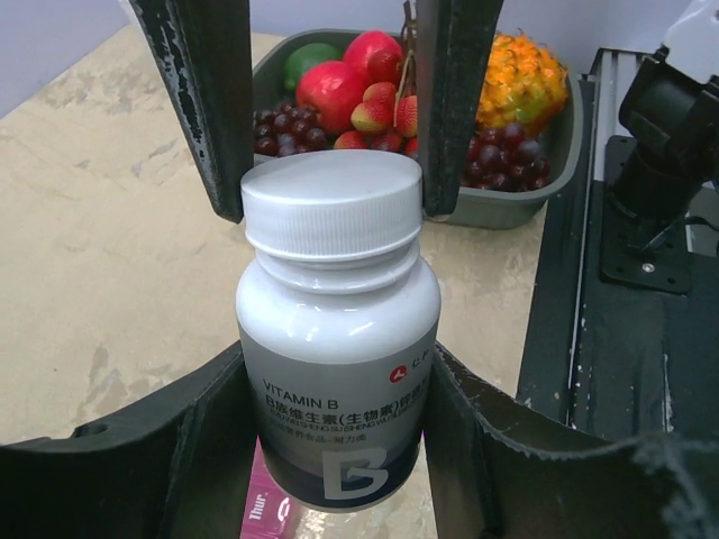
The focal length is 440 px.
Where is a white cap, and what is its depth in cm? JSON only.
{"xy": [333, 204], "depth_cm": 7.9}
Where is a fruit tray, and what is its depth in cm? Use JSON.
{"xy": [483, 208], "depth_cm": 38.8}
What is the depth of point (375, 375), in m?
0.095
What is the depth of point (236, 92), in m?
0.087
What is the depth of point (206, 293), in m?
0.398
